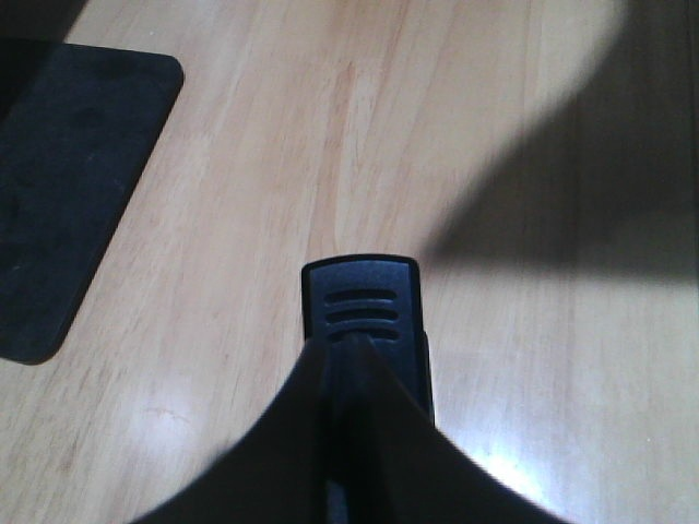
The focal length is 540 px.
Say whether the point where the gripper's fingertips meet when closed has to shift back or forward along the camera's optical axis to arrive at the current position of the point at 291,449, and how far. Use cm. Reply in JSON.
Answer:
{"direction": "back", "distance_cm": 4.7}

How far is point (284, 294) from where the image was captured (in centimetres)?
24.0

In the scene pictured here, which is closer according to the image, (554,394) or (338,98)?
(554,394)

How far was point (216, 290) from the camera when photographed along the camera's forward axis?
24.6 centimetres

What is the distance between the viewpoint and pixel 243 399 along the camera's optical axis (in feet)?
0.728

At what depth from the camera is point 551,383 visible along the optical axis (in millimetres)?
205

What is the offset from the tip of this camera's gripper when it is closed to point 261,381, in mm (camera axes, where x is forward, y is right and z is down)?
(103, -32, 27)

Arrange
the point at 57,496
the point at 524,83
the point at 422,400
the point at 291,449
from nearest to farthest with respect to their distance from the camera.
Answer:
the point at 291,449 < the point at 422,400 < the point at 57,496 < the point at 524,83

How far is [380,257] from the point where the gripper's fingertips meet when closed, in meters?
0.038

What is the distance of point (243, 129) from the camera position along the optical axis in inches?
11.31

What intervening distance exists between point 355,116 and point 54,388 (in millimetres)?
191

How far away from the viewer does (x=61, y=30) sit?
13.63 inches

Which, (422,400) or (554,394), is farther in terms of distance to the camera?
(554,394)

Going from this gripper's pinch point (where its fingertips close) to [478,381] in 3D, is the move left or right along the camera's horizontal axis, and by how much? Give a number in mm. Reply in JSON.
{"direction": "right", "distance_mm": 54}

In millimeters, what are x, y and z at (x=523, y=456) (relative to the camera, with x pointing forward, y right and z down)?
(195, 67, 77)

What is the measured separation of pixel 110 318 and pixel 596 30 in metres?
0.285

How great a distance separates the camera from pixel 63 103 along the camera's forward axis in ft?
0.969

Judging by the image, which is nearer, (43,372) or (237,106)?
(43,372)

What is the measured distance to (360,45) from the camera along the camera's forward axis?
30.5cm

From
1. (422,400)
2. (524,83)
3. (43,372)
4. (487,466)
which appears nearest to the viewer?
(422,400)

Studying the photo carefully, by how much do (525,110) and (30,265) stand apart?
0.249m

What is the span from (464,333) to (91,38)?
0.289 m

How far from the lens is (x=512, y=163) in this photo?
252 millimetres

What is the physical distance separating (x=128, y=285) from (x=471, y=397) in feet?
0.529

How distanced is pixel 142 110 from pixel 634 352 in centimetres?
26.1

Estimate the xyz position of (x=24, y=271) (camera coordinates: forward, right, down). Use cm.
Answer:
(25.2, -14.6, 1.3)

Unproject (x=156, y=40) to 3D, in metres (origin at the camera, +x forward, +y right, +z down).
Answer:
(0.330, -0.111, -0.124)
